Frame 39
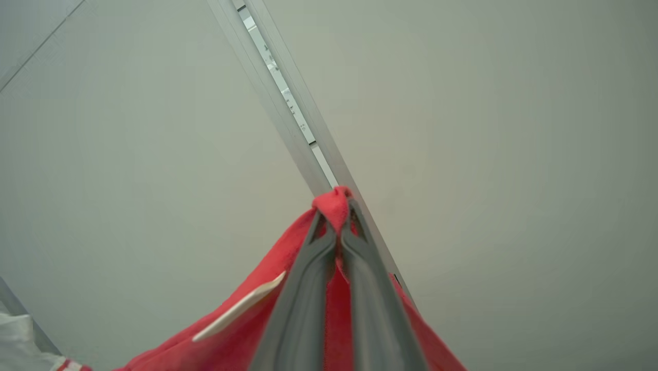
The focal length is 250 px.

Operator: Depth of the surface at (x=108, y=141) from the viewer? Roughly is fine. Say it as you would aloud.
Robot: Fifty-three centimetres
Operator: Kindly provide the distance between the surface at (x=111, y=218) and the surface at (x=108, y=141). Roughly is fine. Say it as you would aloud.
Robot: Eighteen centimetres
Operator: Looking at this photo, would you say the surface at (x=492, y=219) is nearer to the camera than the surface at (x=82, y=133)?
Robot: Yes
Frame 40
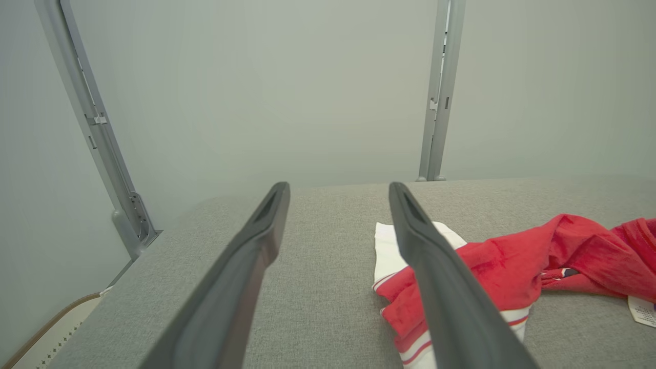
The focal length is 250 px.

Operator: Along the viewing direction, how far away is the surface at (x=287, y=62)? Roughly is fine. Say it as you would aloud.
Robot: Sixty-nine centimetres
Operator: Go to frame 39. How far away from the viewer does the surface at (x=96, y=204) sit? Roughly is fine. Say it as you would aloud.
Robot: Fifty-seven centimetres
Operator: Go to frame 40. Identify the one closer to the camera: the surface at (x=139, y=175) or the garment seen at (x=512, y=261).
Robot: The garment seen at (x=512, y=261)
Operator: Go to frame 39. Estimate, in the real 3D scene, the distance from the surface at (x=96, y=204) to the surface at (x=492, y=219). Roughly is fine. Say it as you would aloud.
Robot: Eighty-five centimetres
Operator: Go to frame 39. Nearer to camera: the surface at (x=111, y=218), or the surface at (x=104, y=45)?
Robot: The surface at (x=104, y=45)
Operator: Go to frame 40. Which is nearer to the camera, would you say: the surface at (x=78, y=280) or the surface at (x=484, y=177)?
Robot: The surface at (x=78, y=280)
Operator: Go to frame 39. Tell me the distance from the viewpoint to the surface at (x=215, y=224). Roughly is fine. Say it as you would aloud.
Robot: Fifty-four centimetres
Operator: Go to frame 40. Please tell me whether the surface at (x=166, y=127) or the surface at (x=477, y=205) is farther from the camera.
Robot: The surface at (x=166, y=127)
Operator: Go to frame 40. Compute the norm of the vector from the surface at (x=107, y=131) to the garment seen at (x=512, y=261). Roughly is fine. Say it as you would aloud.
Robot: One hundred one centimetres
